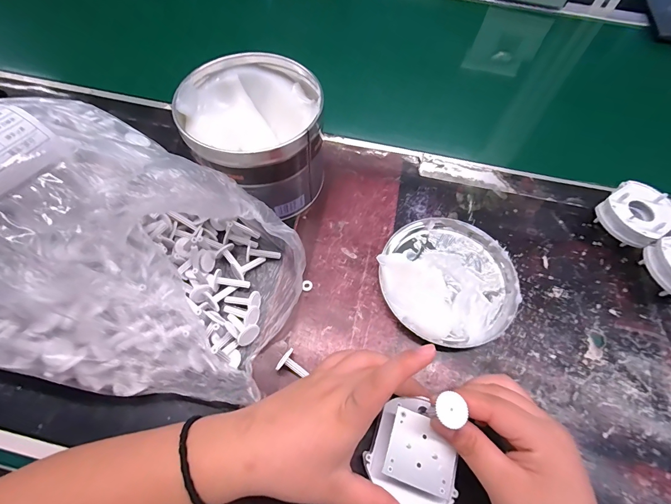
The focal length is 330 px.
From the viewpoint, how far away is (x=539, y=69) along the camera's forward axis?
2.430 feet

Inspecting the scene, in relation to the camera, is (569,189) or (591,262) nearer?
(591,262)

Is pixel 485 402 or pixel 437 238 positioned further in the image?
pixel 437 238

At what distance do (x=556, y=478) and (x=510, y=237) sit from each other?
0.730ft

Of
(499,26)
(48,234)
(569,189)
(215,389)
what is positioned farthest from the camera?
(499,26)

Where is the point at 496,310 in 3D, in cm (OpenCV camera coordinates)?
(15.0, 5.5, 30.7)

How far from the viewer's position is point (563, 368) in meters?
0.287

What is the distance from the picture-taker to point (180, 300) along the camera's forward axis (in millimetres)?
265

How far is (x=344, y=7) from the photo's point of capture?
0.621m

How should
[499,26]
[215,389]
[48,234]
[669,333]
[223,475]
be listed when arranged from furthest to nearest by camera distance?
[499,26] > [669,333] > [215,389] > [48,234] > [223,475]

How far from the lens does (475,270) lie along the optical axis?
12.90 inches

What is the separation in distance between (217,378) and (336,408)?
0.106 m

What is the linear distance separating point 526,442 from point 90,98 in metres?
0.571

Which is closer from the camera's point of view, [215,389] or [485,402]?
[485,402]

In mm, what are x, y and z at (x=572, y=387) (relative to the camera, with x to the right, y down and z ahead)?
(202, 116, 280)

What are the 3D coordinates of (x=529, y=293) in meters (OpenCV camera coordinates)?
(0.188, 0.040, 0.318)

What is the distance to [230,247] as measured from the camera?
317 millimetres

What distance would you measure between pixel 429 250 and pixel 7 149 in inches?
13.12

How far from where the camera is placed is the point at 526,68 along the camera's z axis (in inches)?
31.00

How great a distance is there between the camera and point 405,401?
0.246 m

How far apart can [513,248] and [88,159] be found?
37.9cm

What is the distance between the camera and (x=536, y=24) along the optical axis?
605 millimetres

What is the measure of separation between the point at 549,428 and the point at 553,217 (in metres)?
0.247
